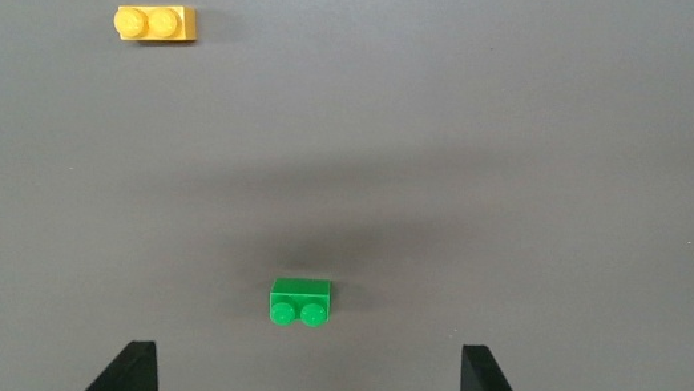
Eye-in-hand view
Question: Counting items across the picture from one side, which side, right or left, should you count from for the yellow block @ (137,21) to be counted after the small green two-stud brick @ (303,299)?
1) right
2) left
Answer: 1) right

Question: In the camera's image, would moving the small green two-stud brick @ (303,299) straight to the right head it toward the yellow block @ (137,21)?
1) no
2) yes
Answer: 1) no

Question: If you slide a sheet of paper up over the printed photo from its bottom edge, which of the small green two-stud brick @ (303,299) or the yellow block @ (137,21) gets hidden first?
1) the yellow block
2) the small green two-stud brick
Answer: 2) the small green two-stud brick

